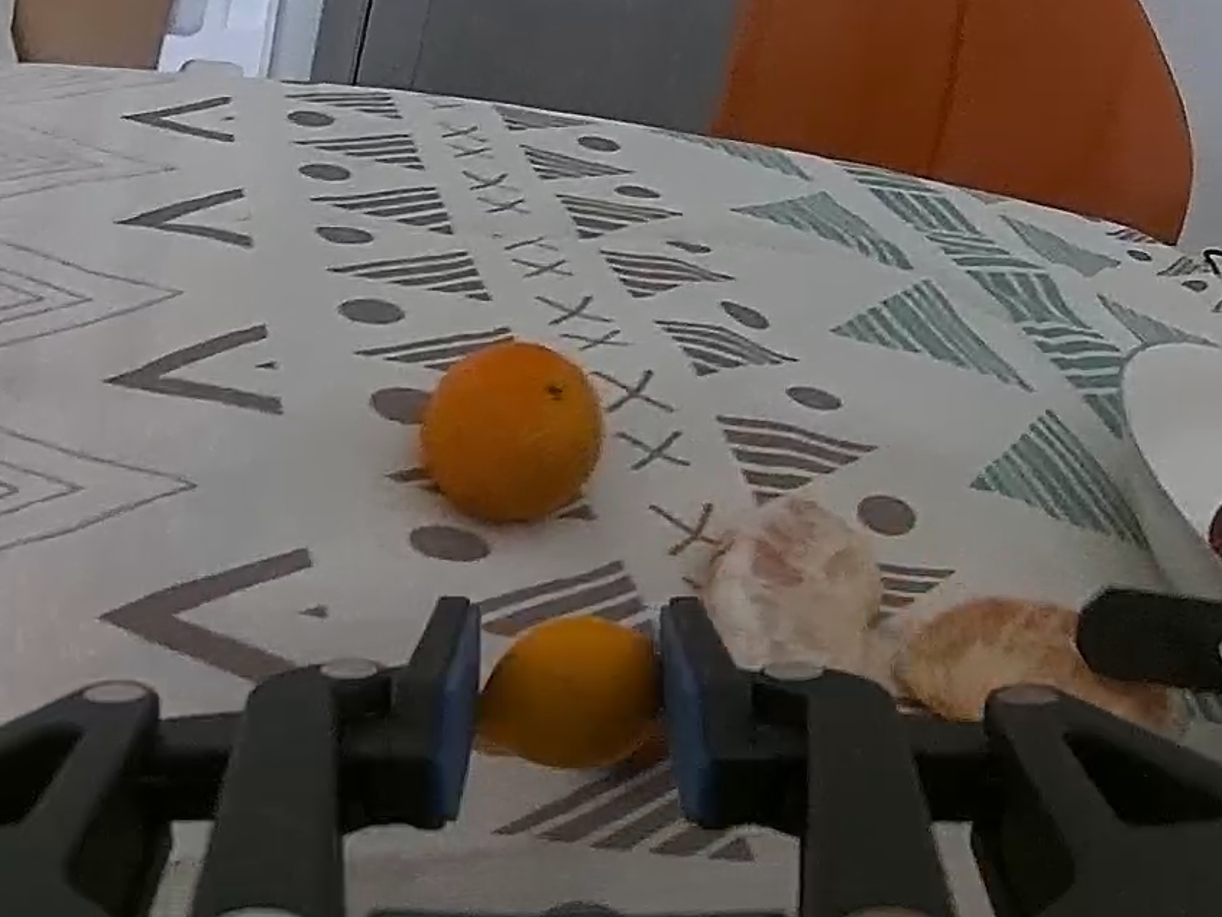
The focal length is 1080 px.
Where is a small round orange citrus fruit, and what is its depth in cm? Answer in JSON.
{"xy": [509, 437], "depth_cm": 23.1}
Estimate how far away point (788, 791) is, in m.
0.098
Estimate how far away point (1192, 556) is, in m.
0.255
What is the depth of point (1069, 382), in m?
0.385
